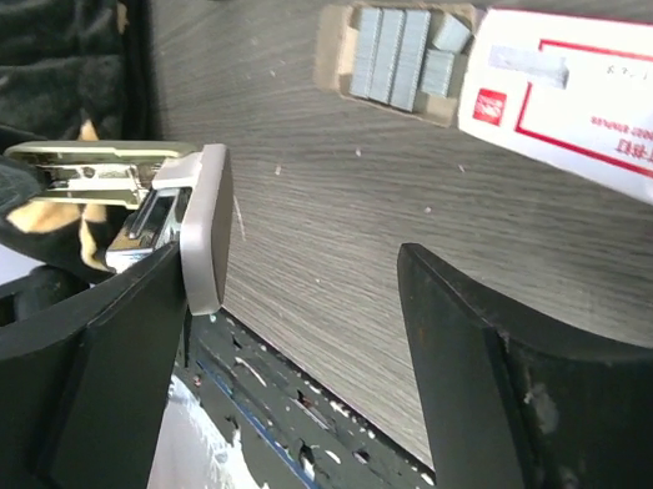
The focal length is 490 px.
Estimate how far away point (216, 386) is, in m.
0.405
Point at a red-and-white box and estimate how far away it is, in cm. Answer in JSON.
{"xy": [597, 99], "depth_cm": 12.3}
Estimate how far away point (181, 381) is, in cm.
48.8
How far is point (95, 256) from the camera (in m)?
0.464
